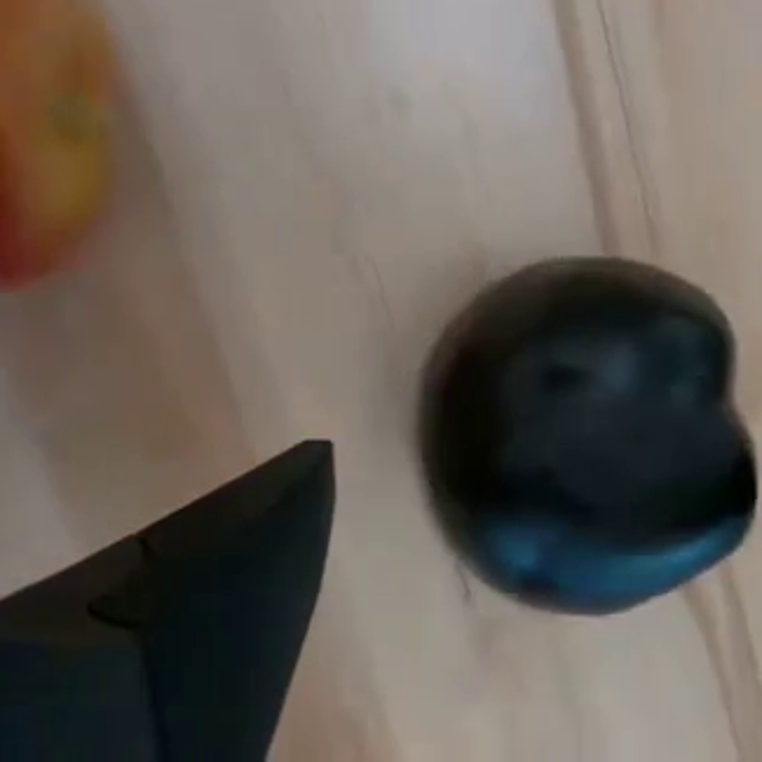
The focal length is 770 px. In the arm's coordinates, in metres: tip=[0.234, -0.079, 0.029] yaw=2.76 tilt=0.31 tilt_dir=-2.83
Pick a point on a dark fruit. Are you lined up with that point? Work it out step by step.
Dark fruit: at (587, 444)
Spot straight below the gripper: (555, 473)
Error right in the picture: about 0.003 m
Error up in the picture: about 0.006 m
Picture right, in the arm's axes = (cos(yaw), sin(yaw)) = (cos(2.76), sin(2.76)) = (-0.928, 0.372)
Picture up, in the arm's axes = (-sin(yaw), cos(yaw)) = (-0.372, -0.928)
Move = error right * picture right + error up * picture up = 0.003 * (-0.928, 0.372) + 0.006 * (-0.372, -0.928) = (-0.005, -0.004) m
Goal = tip + move = (0.234, -0.079) + (-0.005, -0.004) = (0.229, -0.083) m
Distance to move = sqrt((-0.005)^2 + (-0.004)^2) = 0.006 m
Lined up (within 0.02 m)? 0.006 < 0.02, so yes
